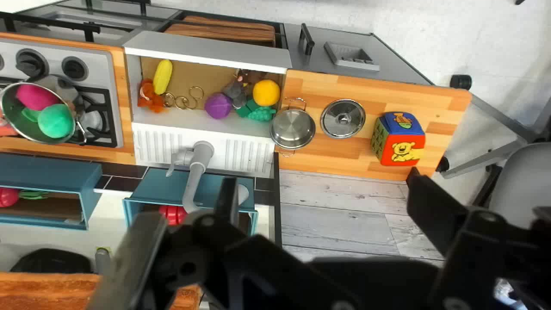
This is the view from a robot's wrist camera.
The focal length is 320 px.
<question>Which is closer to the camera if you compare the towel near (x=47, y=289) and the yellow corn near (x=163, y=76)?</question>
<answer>The towel, I think.</answer>
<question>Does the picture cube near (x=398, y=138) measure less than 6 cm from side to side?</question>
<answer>no</answer>
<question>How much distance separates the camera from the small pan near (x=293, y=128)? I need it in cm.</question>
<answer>The camera is 68.1 cm from the small pan near (x=293, y=128).</answer>
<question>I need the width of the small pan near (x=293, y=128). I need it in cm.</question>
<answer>About 9.8 cm, judging by the image.</answer>
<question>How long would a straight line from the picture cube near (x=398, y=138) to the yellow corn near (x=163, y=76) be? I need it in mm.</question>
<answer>Looks like 528 mm.</answer>
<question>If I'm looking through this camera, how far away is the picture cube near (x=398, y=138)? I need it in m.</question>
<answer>That's 0.622 m.</answer>
